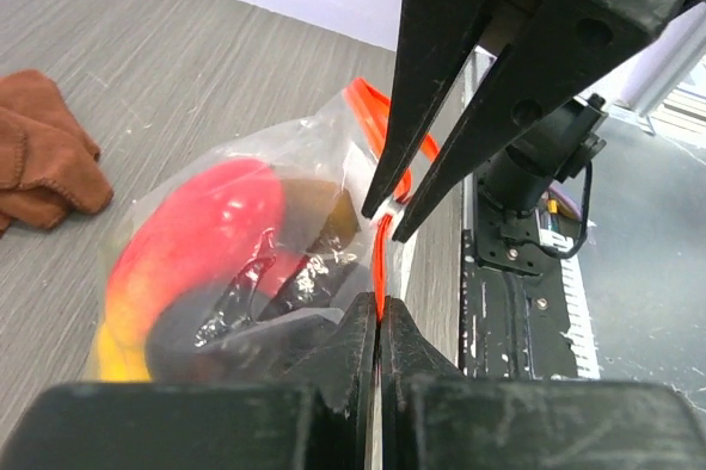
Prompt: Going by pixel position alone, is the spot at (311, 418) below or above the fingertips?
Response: below

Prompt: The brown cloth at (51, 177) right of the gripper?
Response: no

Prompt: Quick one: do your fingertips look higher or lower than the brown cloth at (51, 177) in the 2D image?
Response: lower

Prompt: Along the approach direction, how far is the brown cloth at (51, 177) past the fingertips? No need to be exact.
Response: 0.17 meters

